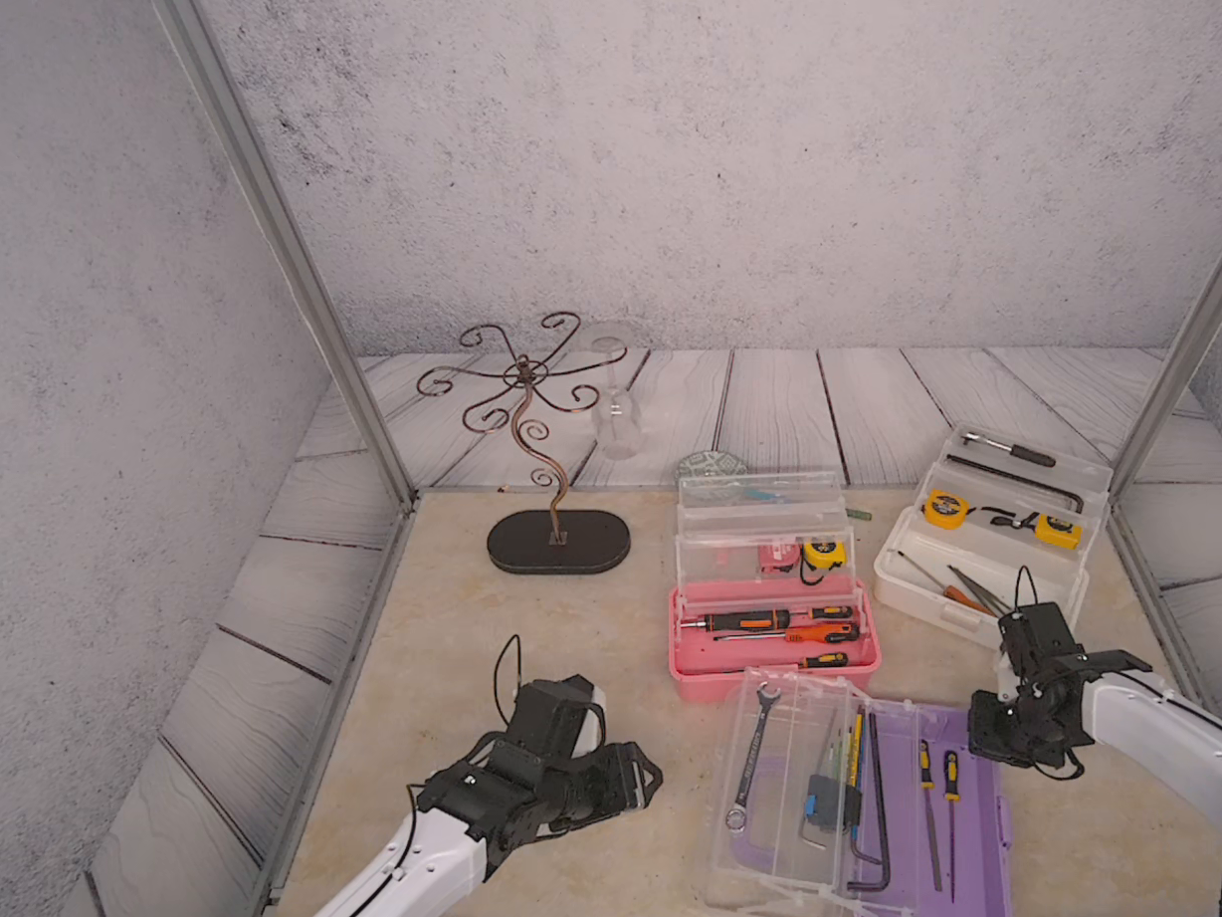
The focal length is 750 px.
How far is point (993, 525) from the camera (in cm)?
108.9
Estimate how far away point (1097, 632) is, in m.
1.060
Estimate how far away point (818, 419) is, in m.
1.180
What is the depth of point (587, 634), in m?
1.063
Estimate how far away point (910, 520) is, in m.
1.078
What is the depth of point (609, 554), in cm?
113.2
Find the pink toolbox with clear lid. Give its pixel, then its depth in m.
(765, 577), 1.029 m
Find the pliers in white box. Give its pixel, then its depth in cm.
(997, 606), 107.4 cm
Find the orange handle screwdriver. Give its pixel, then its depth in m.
(803, 632), 1.037 m
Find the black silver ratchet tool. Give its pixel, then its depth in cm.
(971, 434), 113.9 cm
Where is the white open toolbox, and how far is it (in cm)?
(1002, 524), 109.2 cm
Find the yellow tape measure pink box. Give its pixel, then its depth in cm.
(835, 555), 102.8 cm
